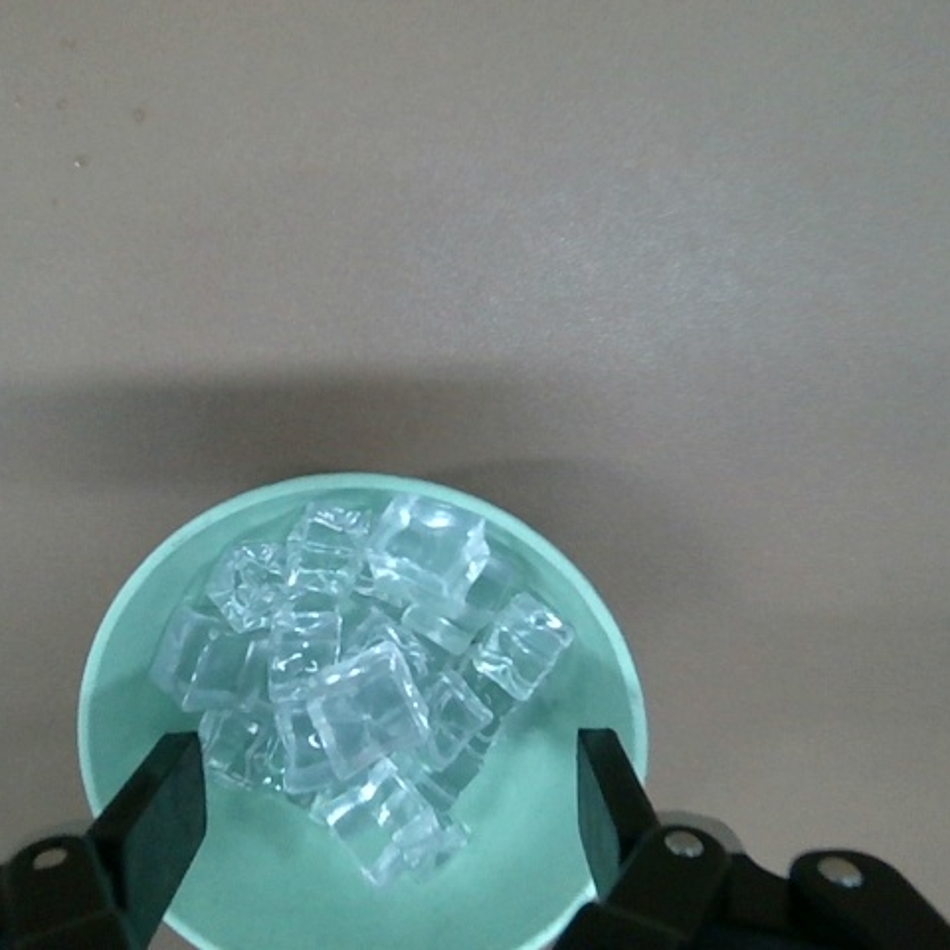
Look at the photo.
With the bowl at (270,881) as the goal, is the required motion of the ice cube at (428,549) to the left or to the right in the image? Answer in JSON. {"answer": "left"}
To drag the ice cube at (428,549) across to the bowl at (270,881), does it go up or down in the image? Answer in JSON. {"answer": "down"}
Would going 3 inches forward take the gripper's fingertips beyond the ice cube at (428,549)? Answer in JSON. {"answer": true}
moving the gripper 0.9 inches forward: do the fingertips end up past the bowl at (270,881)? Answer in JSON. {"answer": false}
